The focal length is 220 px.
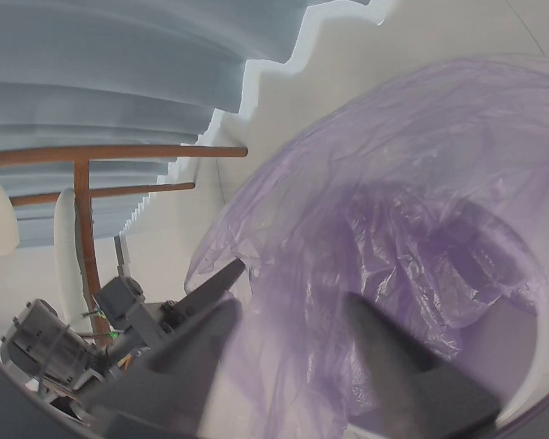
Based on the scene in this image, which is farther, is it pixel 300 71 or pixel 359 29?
pixel 300 71

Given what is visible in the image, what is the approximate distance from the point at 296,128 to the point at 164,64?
12.01 inches

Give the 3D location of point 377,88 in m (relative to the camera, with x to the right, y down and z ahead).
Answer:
(0.167, -0.211, 0.292)

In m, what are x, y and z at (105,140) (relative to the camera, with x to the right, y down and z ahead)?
(-0.479, -0.204, 0.505)

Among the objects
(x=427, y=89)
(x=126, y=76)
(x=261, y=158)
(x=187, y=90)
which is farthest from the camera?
(x=261, y=158)

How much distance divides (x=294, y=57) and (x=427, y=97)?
298 millimetres

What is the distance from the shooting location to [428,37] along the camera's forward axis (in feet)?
0.687

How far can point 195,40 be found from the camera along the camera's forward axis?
35.0cm

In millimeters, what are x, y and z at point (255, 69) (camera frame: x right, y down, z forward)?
(-54, -381, 481)

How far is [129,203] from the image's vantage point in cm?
133.7

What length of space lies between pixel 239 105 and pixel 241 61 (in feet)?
0.362

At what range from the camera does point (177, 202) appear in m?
0.928

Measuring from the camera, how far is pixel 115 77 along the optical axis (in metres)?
0.296

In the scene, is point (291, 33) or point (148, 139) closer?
point (291, 33)

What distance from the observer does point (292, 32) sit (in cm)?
33.9

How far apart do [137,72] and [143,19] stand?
100 millimetres

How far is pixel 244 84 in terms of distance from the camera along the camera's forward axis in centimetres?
48.3

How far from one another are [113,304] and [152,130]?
568 mm

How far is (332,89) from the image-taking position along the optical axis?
0.352 meters

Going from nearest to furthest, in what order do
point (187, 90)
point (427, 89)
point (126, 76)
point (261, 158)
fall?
1. point (427, 89)
2. point (126, 76)
3. point (187, 90)
4. point (261, 158)

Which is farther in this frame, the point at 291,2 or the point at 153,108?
the point at 153,108

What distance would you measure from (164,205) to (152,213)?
9.50 inches

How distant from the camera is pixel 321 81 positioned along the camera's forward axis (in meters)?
0.365
